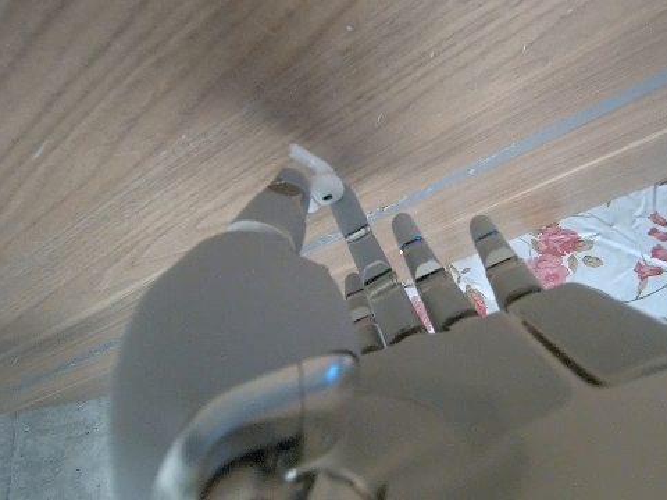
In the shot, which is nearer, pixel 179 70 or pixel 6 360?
pixel 179 70

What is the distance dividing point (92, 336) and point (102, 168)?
12.42 inches

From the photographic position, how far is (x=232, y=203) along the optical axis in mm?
221

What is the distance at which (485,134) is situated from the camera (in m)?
0.209

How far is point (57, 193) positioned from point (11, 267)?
97 mm

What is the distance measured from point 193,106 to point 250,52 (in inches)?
1.45

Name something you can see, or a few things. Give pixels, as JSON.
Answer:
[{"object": "AirPod", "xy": [324, 186]}]

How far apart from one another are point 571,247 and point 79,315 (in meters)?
0.604

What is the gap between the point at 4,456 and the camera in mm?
682

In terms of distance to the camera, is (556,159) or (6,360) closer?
(556,159)

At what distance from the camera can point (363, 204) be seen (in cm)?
26.0

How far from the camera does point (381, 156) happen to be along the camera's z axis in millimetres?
208

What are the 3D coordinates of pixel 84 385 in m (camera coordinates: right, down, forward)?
(-0.467, 0.238, 0.646)

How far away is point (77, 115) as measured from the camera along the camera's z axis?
0.145m

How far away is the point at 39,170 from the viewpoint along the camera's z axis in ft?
0.546

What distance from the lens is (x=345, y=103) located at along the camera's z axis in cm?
16.3

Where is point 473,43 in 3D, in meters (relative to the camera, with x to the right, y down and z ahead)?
(0.069, -0.092, 0.146)

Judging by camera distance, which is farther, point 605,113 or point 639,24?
point 605,113
